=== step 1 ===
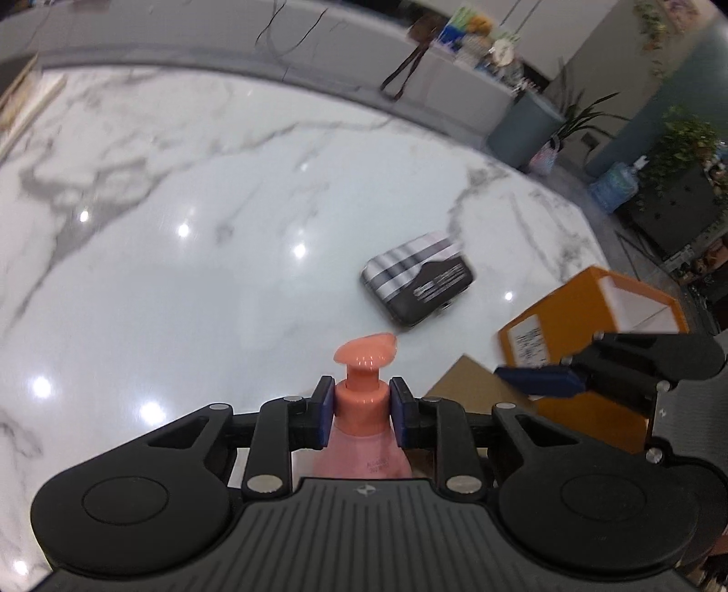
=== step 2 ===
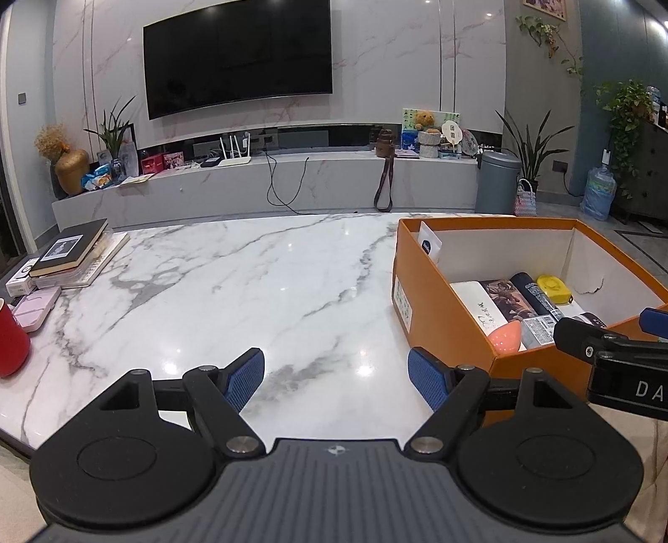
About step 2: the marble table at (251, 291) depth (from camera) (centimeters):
42.6
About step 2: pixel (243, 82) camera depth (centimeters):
155.7
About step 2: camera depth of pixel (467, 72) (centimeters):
159.0
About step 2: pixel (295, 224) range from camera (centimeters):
62.4
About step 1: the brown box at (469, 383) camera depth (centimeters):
19.1
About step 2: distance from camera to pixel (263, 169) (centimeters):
168.0
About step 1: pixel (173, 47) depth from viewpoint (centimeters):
101.9
